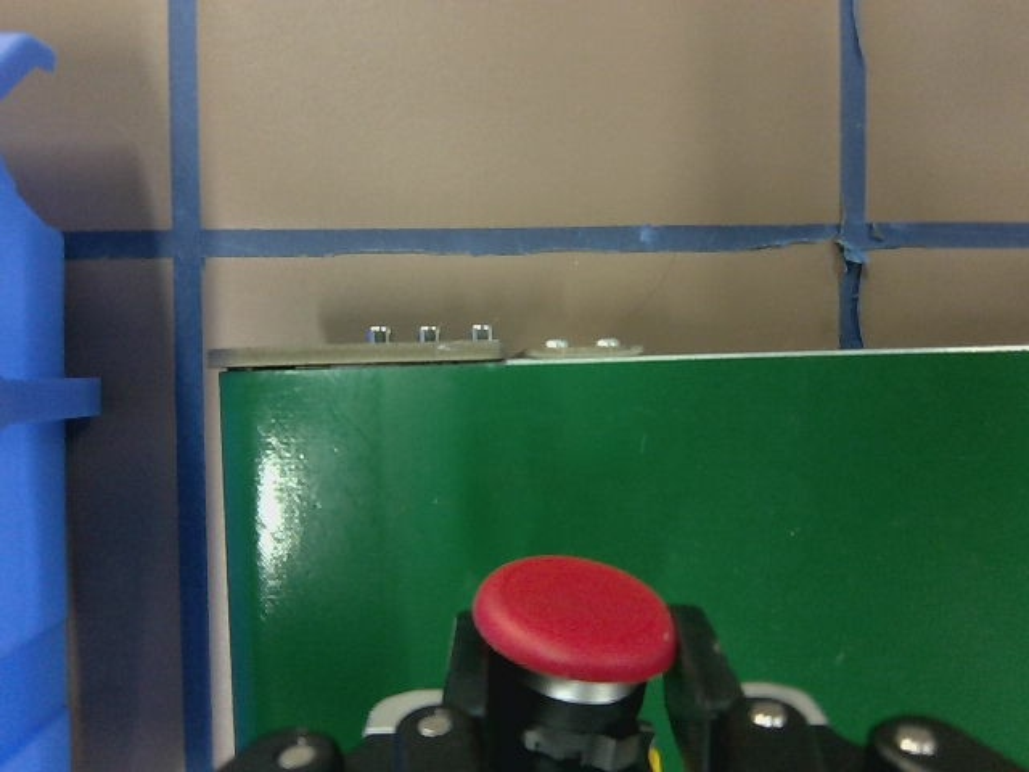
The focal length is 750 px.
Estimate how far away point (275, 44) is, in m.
0.27
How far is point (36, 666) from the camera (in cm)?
24.0
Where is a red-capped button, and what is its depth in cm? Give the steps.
Pixel: (569, 618)
Opposite edges: (473, 605), (672, 631)
Size in the image = sqrt((672 - 473)^2 + (631 - 605)^2) = 201 px
True size: about 3.9 cm
Depth = focal length * true size / size in the image = 750 * 3.9 / 201 = 14.6 cm
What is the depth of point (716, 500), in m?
0.21
